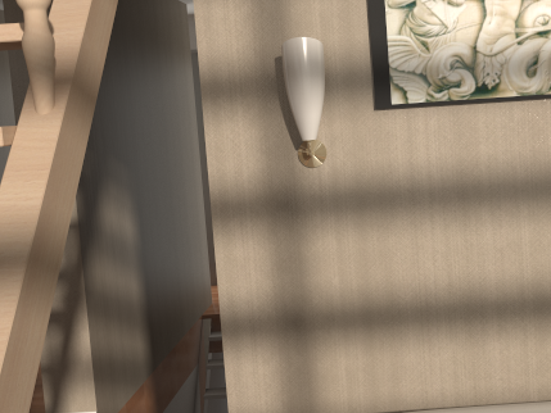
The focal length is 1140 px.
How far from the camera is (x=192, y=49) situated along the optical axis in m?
10.2

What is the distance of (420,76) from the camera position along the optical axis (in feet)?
10.3

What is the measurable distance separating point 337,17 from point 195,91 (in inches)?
280

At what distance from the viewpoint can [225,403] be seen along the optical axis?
9.65 metres

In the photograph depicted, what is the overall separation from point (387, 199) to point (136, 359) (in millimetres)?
3687

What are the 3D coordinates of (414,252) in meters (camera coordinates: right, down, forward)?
(0.39, 0.13, 3.19)

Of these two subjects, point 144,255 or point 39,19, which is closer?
point 39,19

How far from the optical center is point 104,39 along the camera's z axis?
215 cm

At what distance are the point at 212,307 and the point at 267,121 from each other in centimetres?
607

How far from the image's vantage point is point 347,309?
127 inches

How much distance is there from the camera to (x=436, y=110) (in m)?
3.15

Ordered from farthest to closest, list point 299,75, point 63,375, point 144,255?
1. point 144,255
2. point 63,375
3. point 299,75

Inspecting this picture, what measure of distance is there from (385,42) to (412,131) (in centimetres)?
26

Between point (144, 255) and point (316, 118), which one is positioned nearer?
point (316, 118)

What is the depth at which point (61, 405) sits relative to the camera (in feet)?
18.7

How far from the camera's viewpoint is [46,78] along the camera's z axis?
6.05 feet

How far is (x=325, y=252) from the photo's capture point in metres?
3.22

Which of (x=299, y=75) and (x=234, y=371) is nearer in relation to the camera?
(x=299, y=75)

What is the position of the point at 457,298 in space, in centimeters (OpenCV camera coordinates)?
(52, 26, 319)

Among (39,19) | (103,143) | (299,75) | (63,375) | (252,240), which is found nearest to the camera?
(39,19)

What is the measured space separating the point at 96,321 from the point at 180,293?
2238 millimetres

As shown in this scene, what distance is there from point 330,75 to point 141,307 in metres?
3.88

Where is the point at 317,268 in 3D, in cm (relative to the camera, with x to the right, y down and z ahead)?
(12, 18, 322)
